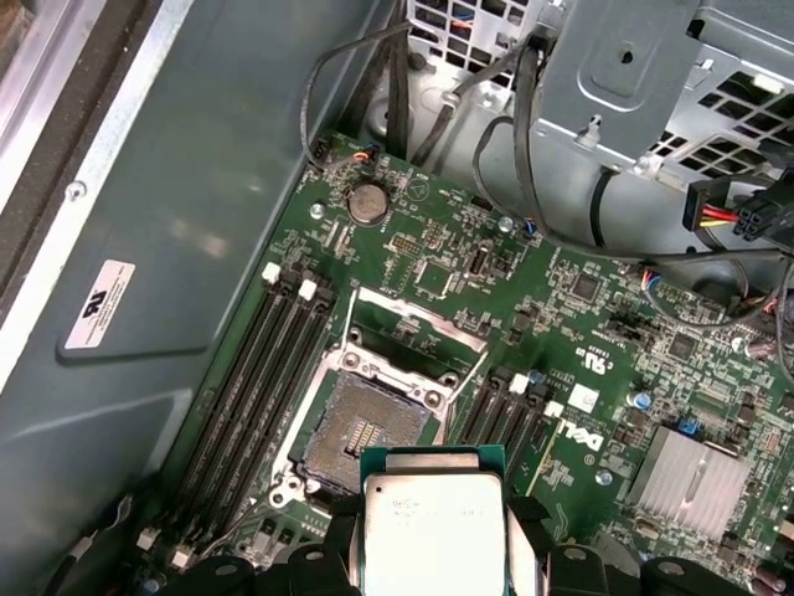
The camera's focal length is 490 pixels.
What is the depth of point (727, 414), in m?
0.25
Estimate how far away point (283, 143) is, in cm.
23.0
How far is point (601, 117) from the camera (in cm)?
17.9
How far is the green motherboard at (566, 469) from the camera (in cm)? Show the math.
Real size ~ 30.1 cm
Opposite edges: (234, 318), (764, 559)
Apparent size = sqrt((764 - 234)**2 + (559 - 318)**2) = 582 px
Depth = focal length * real size / apparent size = 490 * 30.1 / 582 = 25.3 cm
